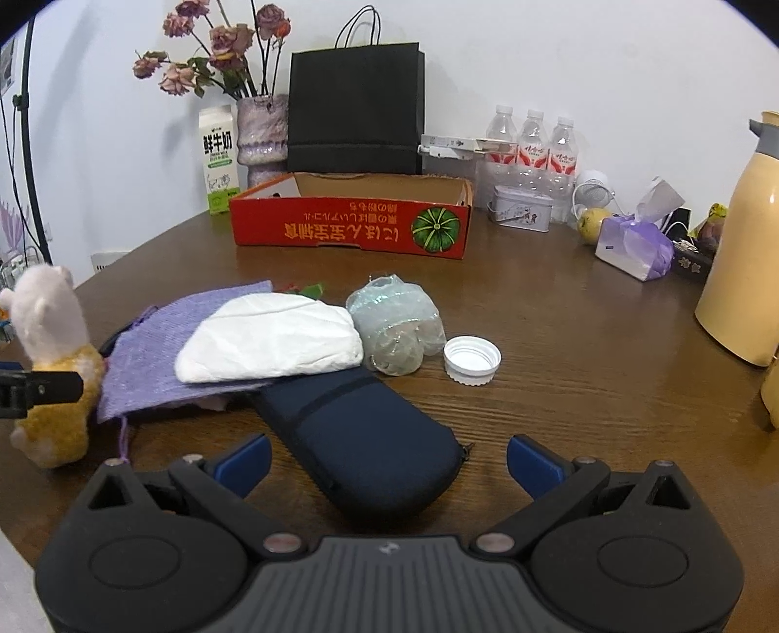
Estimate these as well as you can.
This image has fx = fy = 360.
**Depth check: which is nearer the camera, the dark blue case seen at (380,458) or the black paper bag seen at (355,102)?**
the dark blue case

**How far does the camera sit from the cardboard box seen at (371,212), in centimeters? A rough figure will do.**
Depth: 42 cm.

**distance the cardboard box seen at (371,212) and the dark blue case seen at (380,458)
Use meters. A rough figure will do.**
About 0.34 m.

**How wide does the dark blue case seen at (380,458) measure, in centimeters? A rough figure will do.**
6 cm or so.

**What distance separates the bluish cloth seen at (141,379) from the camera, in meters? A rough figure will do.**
About 0.20 m.

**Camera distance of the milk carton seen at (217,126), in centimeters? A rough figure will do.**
I'd say 55 cm.

